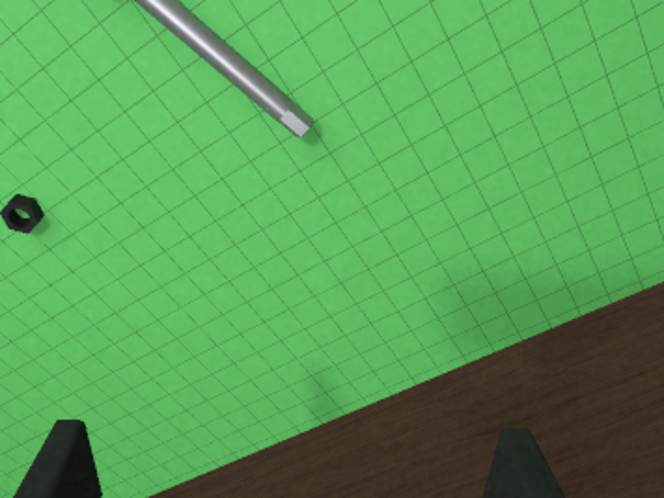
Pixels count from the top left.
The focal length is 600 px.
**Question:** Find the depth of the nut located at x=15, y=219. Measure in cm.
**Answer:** 22.9 cm

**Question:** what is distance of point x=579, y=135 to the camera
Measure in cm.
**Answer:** 22.5 cm

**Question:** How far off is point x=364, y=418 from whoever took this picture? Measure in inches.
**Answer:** 52.9 in

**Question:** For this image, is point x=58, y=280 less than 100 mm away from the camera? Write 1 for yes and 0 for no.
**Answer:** 0

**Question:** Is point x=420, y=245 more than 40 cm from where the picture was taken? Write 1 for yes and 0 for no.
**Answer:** 0

